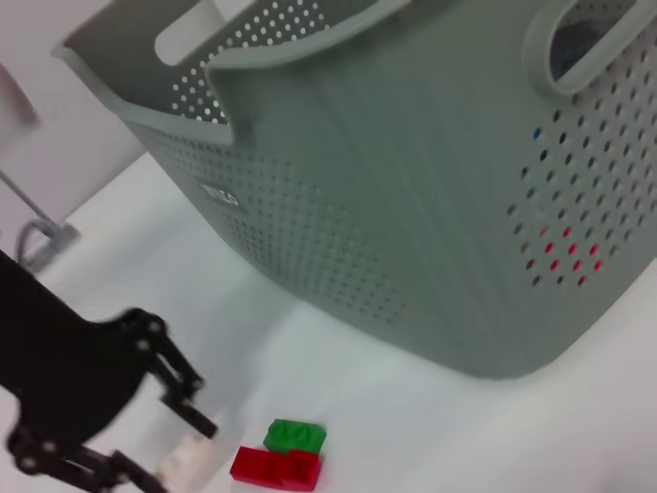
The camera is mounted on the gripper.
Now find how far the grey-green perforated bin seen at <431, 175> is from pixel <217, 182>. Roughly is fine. 16 cm.
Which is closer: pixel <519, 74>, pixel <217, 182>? Pixel <519, 74>.
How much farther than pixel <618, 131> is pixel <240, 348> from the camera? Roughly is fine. 17 cm.
